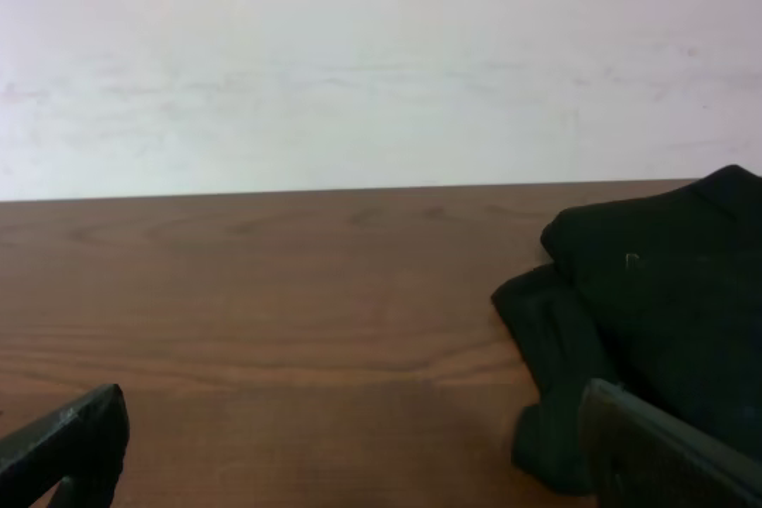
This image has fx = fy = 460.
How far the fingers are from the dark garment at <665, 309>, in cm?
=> It's 28 centimetres.
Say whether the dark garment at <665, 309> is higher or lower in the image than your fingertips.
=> In the image, the dark garment at <665, 309> appears higher than the fingertips.
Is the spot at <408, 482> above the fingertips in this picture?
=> No.
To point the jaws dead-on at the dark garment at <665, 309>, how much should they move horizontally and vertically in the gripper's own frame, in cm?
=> Move 20 centimetres to the right and 8 centimetres down.
